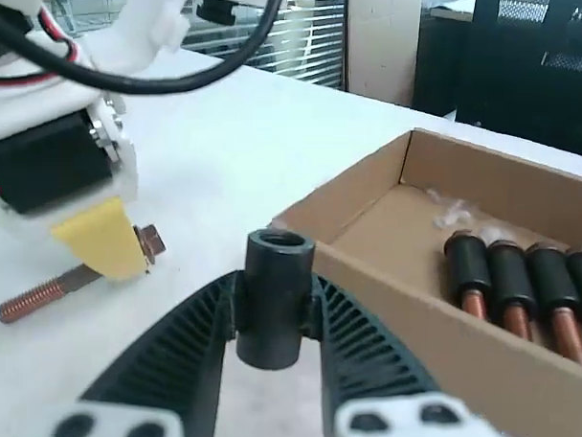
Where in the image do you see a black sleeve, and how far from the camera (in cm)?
(273,325), 11.9 cm

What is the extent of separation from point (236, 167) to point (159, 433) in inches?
11.00

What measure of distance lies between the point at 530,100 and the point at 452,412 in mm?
718

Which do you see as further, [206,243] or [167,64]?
[167,64]

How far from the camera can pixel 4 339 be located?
185 millimetres

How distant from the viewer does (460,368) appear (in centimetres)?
15.0

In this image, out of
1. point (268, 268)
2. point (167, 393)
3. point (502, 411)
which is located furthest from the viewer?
point (502, 411)

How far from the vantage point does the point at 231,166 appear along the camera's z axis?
0.341 meters

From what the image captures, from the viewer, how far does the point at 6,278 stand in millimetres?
217

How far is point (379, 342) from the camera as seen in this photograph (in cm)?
9.7

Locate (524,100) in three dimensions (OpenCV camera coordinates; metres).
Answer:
(0.365, -0.185, 0.674)

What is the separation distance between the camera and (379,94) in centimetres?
162.1

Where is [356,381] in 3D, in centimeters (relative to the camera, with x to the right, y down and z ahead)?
(1.3, 3.2, 8.5)

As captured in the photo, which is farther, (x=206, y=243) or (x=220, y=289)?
(x=206, y=243)

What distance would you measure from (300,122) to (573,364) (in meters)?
0.351

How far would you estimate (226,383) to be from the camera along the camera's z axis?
0.168 meters

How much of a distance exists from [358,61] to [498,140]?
3.610 feet

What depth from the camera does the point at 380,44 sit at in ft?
4.920
